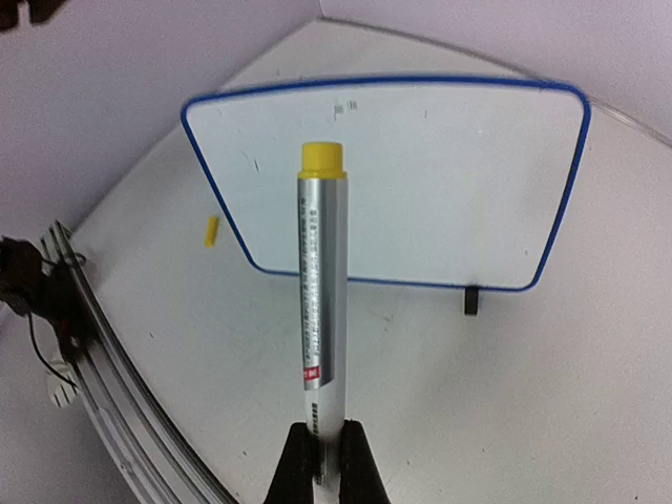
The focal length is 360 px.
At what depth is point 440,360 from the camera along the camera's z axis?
0.309 m

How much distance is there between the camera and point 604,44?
1.215 ft

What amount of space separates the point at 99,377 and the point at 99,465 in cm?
11.1

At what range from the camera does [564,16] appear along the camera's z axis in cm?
38.7

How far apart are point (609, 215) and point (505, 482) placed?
300mm

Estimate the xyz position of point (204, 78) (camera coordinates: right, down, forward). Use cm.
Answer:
(-22.6, -31.9, 58.2)

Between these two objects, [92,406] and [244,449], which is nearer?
[244,449]

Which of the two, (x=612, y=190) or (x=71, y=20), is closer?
(x=612, y=190)

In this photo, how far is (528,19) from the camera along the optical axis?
0.439 meters

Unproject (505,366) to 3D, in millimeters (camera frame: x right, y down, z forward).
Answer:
(161, 103, 292)

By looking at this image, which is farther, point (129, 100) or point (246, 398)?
point (129, 100)

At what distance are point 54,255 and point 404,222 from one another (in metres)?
0.549

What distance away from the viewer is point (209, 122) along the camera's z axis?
25.8 cm

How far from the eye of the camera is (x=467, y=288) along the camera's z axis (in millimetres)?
328

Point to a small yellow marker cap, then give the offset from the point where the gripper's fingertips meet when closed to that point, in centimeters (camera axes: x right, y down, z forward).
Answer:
(210, 231), offset (-14.5, -7.7, 32.8)

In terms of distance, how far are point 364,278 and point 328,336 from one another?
278mm

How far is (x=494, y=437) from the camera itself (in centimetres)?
26.9

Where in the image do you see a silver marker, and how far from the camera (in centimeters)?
(321, 284), 7.7 centimeters

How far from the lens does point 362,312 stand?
0.345m
